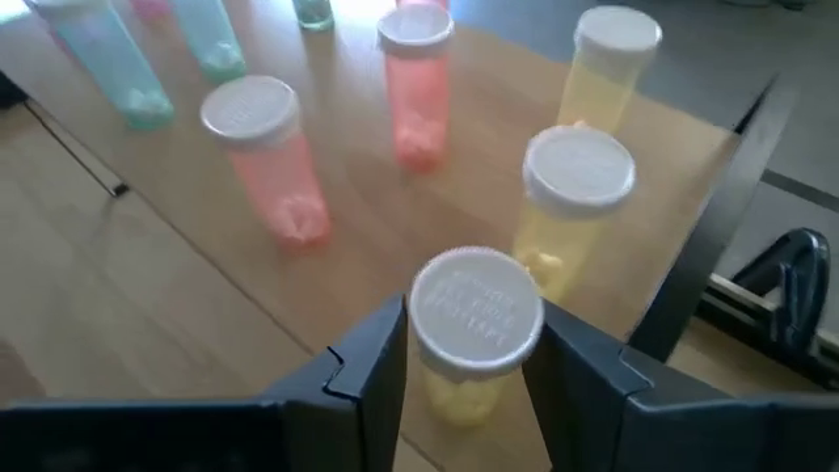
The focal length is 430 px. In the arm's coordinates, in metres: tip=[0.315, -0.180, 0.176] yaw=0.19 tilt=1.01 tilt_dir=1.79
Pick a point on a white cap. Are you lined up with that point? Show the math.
White cap: at (475, 306)
Spot straight below the gripper: (469, 308)
Offset right in the picture ≈ 0.000 m
Offset up in the picture ≈ -0.011 m
Picture right, in the arm's axes = (cos(yaw), sin(yaw)) = (cos(0.19), sin(0.19)) = (0.982, 0.189)
Picture up, in the arm's axes = (-sin(yaw), cos(yaw)) = (-0.189, 0.982)
Move = offset right × picture right + offset up × picture up = 0.000 × (0.982, 0.189) + (-0.011) × (-0.189, 0.982) = (0.002, -0.011) m
Target = tip + move = (0.315, -0.180) + (0.002, -0.011) = (0.317, -0.191) m
Length of the move = √(0.002² + (-0.011)²) = 0.011 m
Lined up (within 0.02 m)? 0.011 < 0.02, so yes
